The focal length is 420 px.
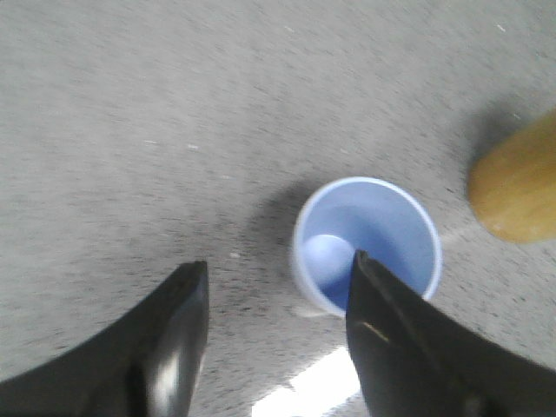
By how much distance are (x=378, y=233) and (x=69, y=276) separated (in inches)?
8.64

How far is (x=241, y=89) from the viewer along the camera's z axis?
36.0 centimetres

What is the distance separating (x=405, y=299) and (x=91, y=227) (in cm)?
28.0

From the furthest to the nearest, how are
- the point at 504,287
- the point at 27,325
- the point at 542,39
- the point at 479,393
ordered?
the point at 542,39 > the point at 504,287 > the point at 27,325 > the point at 479,393

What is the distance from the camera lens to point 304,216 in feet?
0.744

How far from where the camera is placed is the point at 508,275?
13.38 inches

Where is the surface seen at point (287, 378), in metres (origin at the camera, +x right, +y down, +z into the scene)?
(0.006, 0.134, 0.303)

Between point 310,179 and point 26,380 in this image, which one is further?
point 310,179

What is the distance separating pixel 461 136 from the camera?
368 millimetres

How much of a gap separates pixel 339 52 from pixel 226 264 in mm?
209

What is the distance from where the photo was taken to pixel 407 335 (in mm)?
81

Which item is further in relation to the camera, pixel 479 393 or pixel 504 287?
pixel 504 287

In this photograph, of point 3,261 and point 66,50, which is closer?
point 3,261

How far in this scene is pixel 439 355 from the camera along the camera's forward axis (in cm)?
7.1

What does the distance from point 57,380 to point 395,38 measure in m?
0.389

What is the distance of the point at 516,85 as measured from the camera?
1.273ft

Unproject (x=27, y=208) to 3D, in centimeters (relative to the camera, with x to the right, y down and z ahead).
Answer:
(-18.5, 1.5, 31.7)

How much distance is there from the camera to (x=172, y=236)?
322 millimetres

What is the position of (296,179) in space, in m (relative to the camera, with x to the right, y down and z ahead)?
(0.014, -0.008, 0.343)

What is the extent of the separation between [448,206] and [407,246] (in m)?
0.117

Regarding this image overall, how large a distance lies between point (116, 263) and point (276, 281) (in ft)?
0.386

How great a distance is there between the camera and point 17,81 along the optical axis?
0.342 meters

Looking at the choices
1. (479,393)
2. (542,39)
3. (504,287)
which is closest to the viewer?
(479,393)
